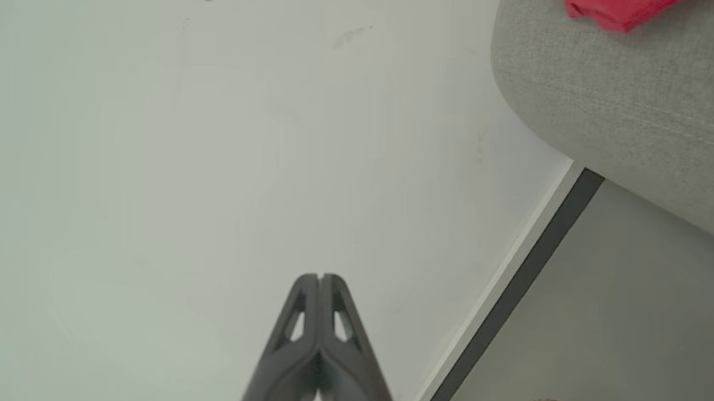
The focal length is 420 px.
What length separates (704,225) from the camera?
0.257 metres

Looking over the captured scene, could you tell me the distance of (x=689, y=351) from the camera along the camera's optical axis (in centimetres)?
46.3

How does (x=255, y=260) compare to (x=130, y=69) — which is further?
(x=255, y=260)

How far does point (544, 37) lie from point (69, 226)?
1.967ft

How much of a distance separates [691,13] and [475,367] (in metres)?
0.688

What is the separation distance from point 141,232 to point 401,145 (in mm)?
386

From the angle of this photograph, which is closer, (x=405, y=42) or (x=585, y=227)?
(x=405, y=42)

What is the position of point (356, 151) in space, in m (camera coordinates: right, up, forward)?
(-0.004, 0.066, 0.578)

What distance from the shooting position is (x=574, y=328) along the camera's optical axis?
24.05 inches

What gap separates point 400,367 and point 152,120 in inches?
22.65

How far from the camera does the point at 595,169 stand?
360 millimetres

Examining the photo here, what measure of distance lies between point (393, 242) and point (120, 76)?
425 mm

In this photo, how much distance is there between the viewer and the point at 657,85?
229mm

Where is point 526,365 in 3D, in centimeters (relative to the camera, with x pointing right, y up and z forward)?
(27.5, -26.8, 66.1)

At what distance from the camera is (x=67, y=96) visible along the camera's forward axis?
49.1cm

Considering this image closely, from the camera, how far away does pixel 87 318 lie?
1.968ft

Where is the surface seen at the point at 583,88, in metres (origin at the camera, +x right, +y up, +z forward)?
(0.145, 0.072, 0.289)

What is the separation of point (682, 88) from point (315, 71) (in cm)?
39.5

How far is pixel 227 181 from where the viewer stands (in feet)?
1.841

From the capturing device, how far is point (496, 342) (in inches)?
29.15

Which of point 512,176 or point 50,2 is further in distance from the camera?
point 512,176
